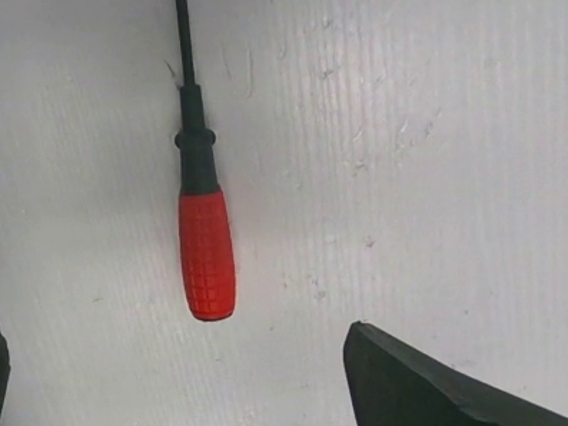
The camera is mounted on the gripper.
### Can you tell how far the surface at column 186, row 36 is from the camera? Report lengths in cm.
~24.0 cm

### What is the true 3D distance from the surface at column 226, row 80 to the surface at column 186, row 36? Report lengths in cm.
~2.3 cm

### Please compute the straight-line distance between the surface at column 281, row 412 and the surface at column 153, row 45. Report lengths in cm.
~18.4 cm

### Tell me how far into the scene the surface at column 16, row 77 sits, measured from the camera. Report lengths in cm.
~23.8 cm

